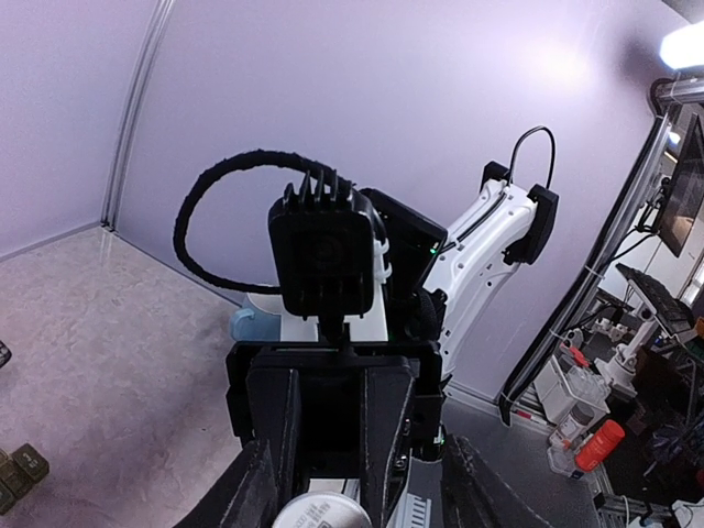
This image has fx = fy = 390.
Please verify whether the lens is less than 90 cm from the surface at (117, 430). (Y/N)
Y
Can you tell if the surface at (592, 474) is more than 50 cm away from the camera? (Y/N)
Y
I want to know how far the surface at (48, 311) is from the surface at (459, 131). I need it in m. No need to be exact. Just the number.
0.76
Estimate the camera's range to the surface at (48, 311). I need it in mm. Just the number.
487
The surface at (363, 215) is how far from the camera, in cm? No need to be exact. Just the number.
13
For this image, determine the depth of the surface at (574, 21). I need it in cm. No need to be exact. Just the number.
52
